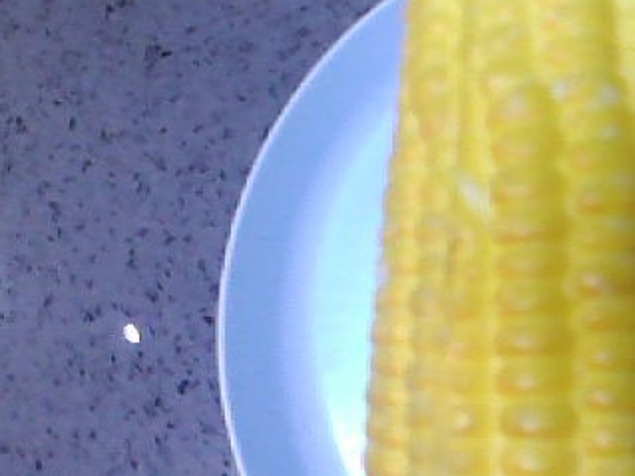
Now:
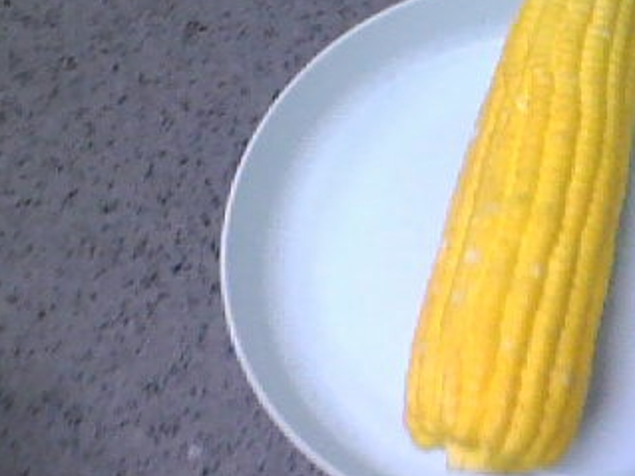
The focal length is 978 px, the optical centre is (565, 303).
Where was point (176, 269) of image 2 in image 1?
[182, 388]
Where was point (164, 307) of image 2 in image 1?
[176, 441]
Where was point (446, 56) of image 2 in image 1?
hidden
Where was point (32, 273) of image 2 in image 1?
[20, 408]
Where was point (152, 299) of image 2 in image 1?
[160, 432]
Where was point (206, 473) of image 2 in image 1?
out of view
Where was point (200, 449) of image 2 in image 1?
out of view
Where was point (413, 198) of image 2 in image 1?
hidden
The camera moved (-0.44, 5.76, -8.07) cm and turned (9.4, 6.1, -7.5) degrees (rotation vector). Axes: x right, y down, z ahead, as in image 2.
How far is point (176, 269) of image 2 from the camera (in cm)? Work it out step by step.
Match in image 1: (182, 388)
Lens distortion: small
Without the rotation = (182, 388) rotated by (-9.4, -6.1, 7.5) degrees = (25, 499)
Shift in y = 499 - 269 = 230 px
Pixels from centre = 499 - 303 = 196 px
Depth = (focal length * move down - pixels from centre * move ahead) / shift = (978 * 5.76 - 196 * (-8.07)) / 230 = (5633.28 - (-1581.72)) / 230 = 7215 / 230 = 31.4 cm
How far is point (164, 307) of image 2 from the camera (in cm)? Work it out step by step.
Match in image 1: (176, 441)
Lens distortion: small
Without the rotation = (176, 441) rotated by (-9.4, -6.1, 7.5) degrees = (6, 557)
Shift in y = 557 - 307 = 250 px
Pixels from centre = 557 - 303 = 254 px
Depth = (focal length * move down - pixels from centre * move ahead) / shift = (978 * 5.76 - 254 * (-8.07)) / 250 = (5633.28 - (-2049.78)) / 250 = 7683.06 / 250 = 30.7 cm
